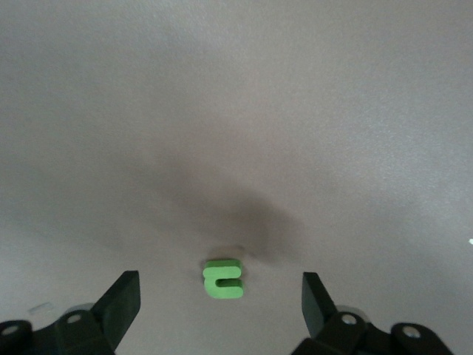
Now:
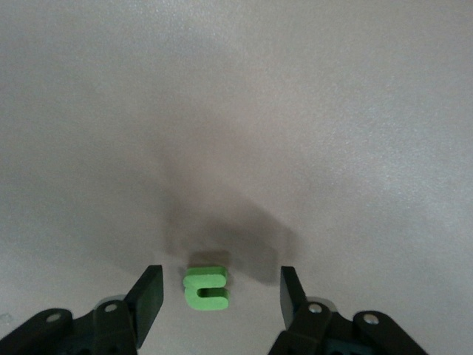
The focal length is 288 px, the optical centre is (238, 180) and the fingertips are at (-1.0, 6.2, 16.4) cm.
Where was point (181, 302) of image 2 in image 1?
[201, 292]
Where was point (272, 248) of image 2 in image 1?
[281, 241]
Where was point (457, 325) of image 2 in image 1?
[451, 312]
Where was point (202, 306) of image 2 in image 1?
[220, 295]
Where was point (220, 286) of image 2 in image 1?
[236, 277]
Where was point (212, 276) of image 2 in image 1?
[228, 268]
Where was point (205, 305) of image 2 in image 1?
[222, 293]
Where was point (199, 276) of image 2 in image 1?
[216, 268]
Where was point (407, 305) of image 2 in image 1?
[405, 294]
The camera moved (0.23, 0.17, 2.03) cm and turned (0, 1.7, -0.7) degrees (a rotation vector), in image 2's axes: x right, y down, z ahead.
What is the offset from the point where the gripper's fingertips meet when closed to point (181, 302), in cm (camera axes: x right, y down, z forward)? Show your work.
In image 1: (201, 292)
Lens distortion: small
With the camera's turn undone = (201, 292) rotated by (0, -1.7, 0.7) degrees = (191, 292)
Shift in x = 191 − 181 = 10 px
Pixels from centre = 191 − 238 = -47 px
Depth = (focal length × move right − pixels from centre × move ahead) / shift = (288 × 0.23 − (-47) × 2.03) / 10 = (66.24 − (-95.41)) / 10 = 161.65 / 10 = 16.2 cm
Right of the camera = (x − centre x) × depth / focal length = (181 − 238) × 16.2 / 288 = -3.2 cm
Down from the camera = (y − centre y) × depth / focal length = (302 − 180) × 16.2 / 288 = 6.9 cm
Offset = (right, down, depth) − fingertips = (-3.2, 6.9, 16.2) − (-1.0, 6.2, 16.4) = (-2.2, 0.7, -0.2) cm
Is that point where the fingertips would close? maybe
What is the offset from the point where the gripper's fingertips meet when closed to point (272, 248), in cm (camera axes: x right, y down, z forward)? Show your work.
In image 1: (281, 241)
Lens distortion: small
With the camera's turn undone = (281, 241) rotated by (0, -1.7, 0.7) degrees = (272, 241)
Shift in y = 241 − 248 = -7 px, too small to triangulate
Depth by eye ≈ 15.9 cm
Right of the camera = (x − centre x) × depth / focal length = (272 − 238) × 15.9 / 288 = 1.9 cm
Down from the camera = (y − centre y) × depth / focal length = (248 − 180) × 15.9 / 288 = 3.8 cm
Offset = (right, down, depth) − fingertips = (1.9, 3.8, 15.9) − (-1.0, 6.2, 16.4) = (2.9, -2.4, -0.5) cm
Is that point where the fingertips would close? no
